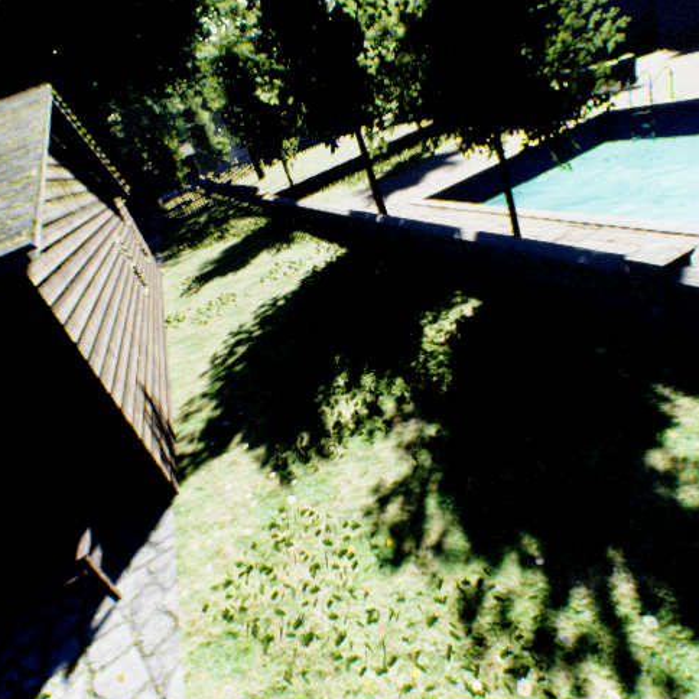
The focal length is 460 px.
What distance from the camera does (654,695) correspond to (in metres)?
2.90

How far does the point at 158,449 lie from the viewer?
5983 millimetres

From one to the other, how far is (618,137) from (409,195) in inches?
292

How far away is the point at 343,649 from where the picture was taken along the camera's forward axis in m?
3.70

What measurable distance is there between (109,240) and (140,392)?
5.37 meters

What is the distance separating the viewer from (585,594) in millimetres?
3463

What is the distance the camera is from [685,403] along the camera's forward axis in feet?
14.9

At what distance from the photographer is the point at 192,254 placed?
20.2 metres

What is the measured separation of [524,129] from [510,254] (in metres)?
2.24

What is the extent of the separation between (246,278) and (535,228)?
8175mm

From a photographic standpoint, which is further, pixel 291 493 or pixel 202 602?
pixel 291 493

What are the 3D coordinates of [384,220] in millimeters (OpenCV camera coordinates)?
(805, -3053, 10692)

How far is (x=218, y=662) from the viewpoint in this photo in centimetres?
394

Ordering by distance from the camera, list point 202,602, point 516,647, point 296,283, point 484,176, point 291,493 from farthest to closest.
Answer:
point 484,176
point 296,283
point 291,493
point 202,602
point 516,647

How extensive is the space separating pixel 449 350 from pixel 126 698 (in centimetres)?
507

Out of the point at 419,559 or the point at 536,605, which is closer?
the point at 536,605

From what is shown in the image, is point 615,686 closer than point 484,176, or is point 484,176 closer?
point 615,686

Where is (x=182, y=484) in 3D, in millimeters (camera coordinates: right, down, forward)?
(-2222, 1767, 6140)

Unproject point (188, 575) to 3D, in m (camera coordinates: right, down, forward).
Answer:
(-1.66, 2.30, 4.81)

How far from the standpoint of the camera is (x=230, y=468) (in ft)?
19.9

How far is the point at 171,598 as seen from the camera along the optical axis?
15.2ft

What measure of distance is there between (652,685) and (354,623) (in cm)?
197

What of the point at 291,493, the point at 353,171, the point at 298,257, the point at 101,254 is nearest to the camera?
the point at 291,493
